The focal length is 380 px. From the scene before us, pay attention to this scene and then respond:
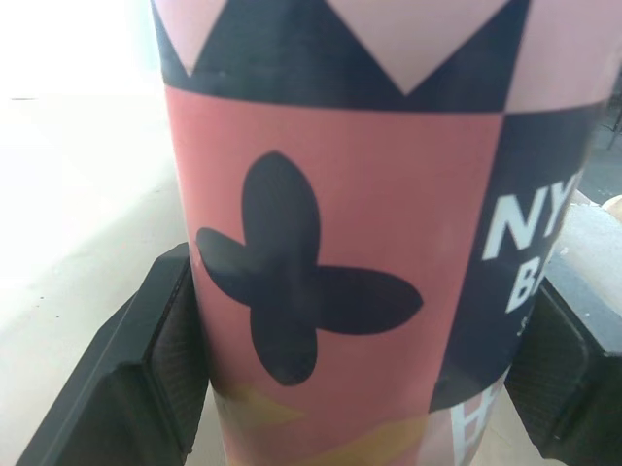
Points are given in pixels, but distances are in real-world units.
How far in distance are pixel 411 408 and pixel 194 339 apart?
1.54 inches

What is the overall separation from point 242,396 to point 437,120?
52 millimetres

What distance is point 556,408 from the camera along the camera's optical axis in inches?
2.41

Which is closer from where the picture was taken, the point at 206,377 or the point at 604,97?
the point at 604,97

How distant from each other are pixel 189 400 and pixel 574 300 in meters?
0.067

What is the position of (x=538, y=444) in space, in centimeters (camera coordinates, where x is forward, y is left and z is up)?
(6.6, -3.9, -3.7)

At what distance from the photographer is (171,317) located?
0.061 metres

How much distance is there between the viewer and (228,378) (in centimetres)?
6.4

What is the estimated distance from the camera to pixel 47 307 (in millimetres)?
131

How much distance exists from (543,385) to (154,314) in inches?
2.60

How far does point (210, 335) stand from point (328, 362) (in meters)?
0.021

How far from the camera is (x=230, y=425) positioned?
0.070 meters

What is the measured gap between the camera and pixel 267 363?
2.28 inches

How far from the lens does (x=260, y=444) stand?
0.219ft

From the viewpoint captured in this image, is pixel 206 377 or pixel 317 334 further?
pixel 206 377

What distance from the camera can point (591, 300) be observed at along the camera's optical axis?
0.061 m

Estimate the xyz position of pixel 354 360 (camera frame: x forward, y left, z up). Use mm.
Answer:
(55, -6, -19)

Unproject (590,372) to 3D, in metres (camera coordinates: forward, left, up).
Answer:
(0.056, -0.041, -0.021)

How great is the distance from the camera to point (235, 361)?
6.1 cm
